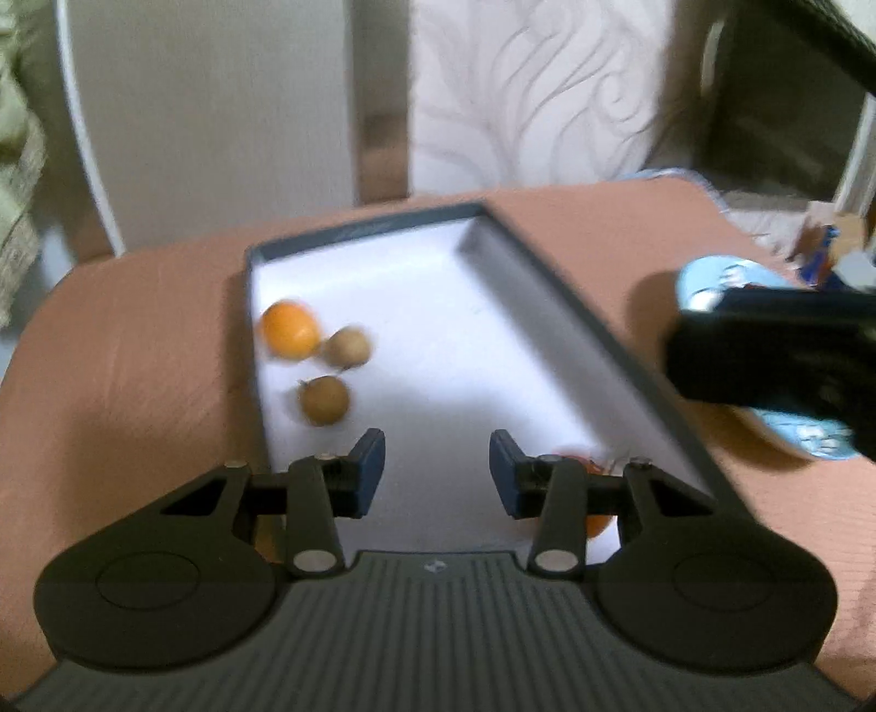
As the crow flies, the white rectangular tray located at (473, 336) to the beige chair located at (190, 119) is 33 cm.
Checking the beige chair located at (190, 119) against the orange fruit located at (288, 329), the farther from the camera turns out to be the beige chair.
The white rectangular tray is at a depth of 25 cm.
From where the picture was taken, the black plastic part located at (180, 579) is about 5 cm away.
